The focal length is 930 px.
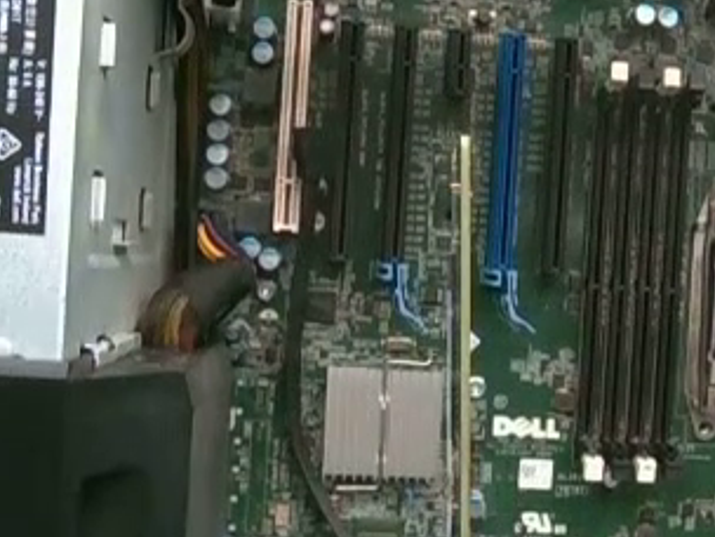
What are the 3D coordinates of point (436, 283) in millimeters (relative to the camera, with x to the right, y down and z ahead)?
(31, 6, 357)

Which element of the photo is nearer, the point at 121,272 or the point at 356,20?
the point at 121,272

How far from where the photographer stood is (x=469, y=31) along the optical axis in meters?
0.35

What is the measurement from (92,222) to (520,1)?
0.661ft

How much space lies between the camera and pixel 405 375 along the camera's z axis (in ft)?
1.15

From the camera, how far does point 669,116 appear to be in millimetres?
354

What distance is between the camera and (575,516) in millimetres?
360

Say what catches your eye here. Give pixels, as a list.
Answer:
- ram (466, 373)

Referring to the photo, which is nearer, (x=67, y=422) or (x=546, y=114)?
(x=67, y=422)

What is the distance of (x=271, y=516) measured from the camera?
35.7 cm

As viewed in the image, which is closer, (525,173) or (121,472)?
(121,472)

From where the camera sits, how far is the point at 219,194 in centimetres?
35.3

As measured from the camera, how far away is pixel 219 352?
12.05 inches

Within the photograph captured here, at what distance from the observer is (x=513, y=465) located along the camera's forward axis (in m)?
0.36

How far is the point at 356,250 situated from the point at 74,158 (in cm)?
16.0

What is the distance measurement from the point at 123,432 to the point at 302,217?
13.7cm

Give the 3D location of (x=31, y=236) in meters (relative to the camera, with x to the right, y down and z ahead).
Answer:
(-0.072, -0.007, 0.208)

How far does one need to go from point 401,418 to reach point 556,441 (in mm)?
63
